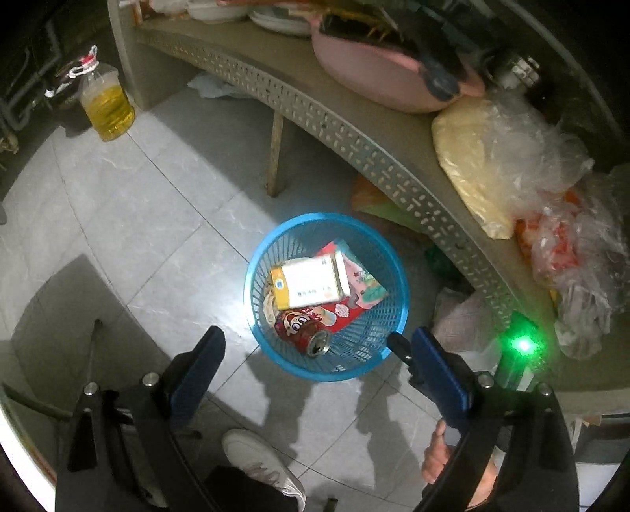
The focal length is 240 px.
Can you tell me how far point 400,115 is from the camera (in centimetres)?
26.3

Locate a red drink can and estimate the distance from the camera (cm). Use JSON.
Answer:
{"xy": [302, 332], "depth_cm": 39.9}

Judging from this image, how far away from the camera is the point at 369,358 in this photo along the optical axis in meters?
0.356

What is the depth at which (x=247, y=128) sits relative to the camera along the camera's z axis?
639 mm

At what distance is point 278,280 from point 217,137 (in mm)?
517

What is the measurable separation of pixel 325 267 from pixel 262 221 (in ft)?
0.860

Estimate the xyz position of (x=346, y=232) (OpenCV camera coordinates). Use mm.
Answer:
(52, -55, 402)

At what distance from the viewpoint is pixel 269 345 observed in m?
0.321

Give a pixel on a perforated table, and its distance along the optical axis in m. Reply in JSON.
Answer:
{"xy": [354, 138], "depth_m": 0.254}

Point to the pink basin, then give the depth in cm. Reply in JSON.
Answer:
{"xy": [374, 66], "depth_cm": 18.5}

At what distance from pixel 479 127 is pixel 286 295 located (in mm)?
377

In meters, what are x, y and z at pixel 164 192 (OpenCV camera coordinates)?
(-0.407, -0.195, 0.540)

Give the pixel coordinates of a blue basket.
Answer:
[256, 284]

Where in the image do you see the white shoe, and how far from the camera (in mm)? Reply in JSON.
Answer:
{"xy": [259, 461], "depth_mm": 380}

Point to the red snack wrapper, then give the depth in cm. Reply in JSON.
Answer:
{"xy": [347, 310], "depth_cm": 40.5}

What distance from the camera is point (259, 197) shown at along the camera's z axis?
1.940 feet

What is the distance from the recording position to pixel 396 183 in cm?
26.6

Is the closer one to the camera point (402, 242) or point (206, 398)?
point (206, 398)

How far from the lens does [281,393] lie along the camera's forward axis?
488 millimetres

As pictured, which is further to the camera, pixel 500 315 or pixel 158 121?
pixel 158 121

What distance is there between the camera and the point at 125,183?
51.9 cm

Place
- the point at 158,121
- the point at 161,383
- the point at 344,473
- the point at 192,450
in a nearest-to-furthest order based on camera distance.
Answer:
the point at 161,383 → the point at 192,450 → the point at 344,473 → the point at 158,121

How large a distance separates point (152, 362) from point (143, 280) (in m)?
0.199
